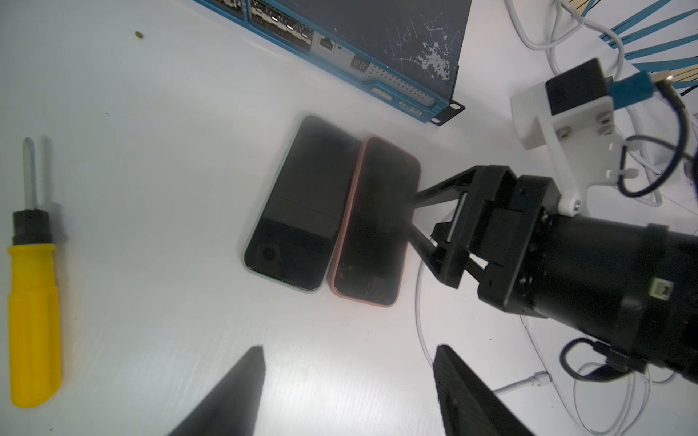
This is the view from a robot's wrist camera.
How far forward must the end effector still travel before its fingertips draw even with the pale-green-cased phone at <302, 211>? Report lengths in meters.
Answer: 0.135 m
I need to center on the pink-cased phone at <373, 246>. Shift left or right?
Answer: right
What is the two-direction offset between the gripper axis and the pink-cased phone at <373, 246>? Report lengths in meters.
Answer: right: 0.025 m and down: 0.043 m
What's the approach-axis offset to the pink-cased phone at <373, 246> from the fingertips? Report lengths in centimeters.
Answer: 13.7 cm
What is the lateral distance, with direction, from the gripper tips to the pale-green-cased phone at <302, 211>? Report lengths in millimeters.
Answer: left: 41 mm
